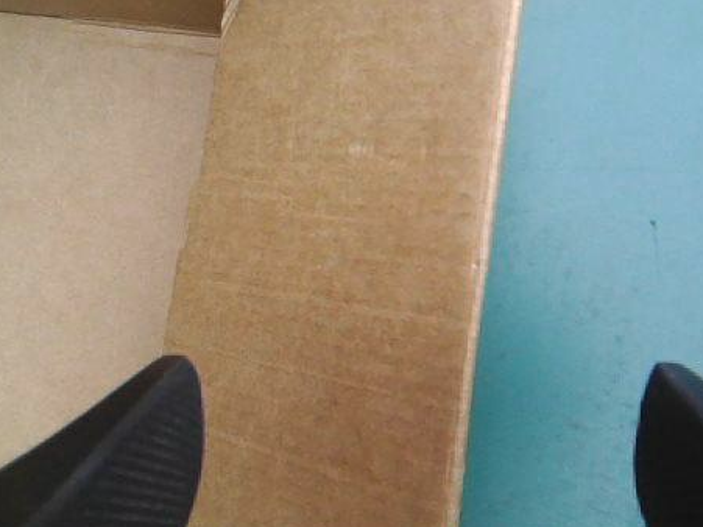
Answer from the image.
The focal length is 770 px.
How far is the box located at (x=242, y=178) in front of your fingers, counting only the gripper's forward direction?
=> 79 millimeters
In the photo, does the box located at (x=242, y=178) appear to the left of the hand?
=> yes
